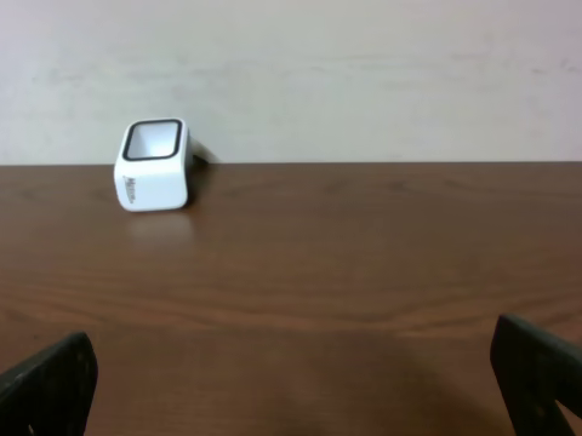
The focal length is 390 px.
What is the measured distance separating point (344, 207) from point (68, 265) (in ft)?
1.04

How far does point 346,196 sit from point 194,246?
20.2 cm

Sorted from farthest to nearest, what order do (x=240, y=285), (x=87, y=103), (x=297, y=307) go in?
(x=87, y=103) > (x=240, y=285) > (x=297, y=307)

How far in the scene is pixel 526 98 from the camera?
1.740ft

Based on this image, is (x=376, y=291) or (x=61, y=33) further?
(x=61, y=33)

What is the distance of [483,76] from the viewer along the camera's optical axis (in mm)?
522

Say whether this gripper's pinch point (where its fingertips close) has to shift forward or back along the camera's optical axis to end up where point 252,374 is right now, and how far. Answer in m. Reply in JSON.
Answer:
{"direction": "forward", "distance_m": 0.193}

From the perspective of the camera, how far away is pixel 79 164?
0.65 m

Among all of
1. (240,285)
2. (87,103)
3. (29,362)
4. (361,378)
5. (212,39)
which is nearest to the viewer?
(29,362)

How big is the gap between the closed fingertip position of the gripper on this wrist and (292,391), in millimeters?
199

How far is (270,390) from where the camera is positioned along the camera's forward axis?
275mm

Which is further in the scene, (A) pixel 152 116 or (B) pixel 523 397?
(A) pixel 152 116

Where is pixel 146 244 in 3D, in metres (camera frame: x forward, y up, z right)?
(0.437, -0.029, -0.163)

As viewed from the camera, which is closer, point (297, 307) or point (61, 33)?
point (297, 307)

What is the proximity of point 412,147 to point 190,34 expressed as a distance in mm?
350

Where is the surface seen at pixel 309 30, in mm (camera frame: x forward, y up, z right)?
(512, 245, 24)

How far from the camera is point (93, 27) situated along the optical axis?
0.54 m

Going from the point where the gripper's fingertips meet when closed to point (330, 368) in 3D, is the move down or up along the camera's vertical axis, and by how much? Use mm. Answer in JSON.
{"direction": "down", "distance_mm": 76}

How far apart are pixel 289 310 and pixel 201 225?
0.580 ft

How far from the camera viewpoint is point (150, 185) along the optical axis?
475 mm

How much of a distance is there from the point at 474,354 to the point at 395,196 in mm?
245

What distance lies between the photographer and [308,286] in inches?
14.46

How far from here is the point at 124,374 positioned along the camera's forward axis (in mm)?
290

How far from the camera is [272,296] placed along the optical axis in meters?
0.36

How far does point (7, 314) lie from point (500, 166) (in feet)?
2.04

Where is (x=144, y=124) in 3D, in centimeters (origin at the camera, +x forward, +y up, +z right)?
(52.5, 12.7, -19.7)

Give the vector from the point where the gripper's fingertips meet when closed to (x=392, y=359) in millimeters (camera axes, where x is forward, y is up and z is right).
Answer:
(200, -71, 78)
